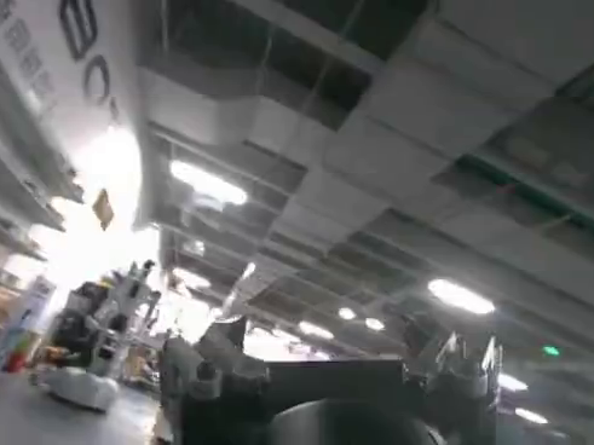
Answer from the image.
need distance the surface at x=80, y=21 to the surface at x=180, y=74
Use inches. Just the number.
62.9
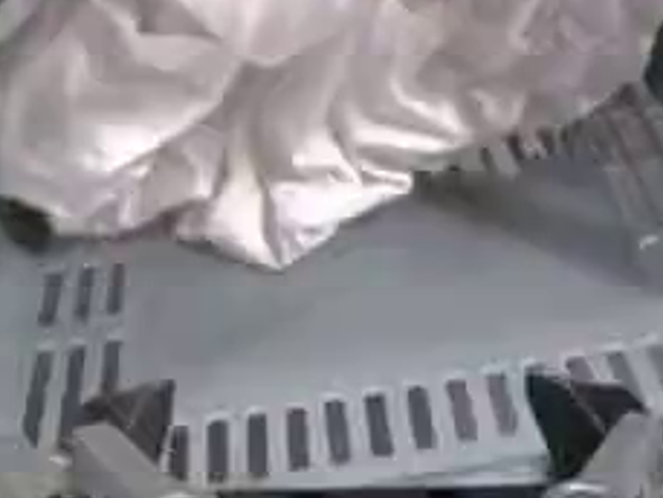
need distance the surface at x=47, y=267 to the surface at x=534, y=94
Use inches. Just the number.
9.5
